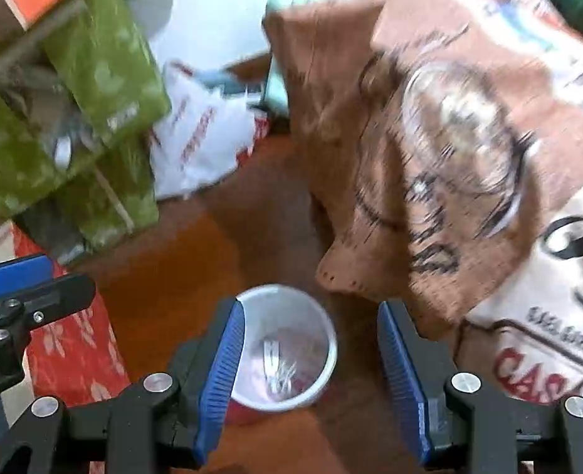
depth check: the spot at pixel (74, 353) vs the spot at pixel (250, 242), which is farther
Answer: the spot at pixel (250, 242)
camera-to-spot at pixel (413, 301) minus camera-to-spot at pixel (518, 199)?
Answer: 8.5 cm
Find the distance between the spot at pixel (272, 232) and the camera.
Answer: 85.3 cm
distance from camera to the spot at pixel (264, 166)?
Answer: 95.4 cm
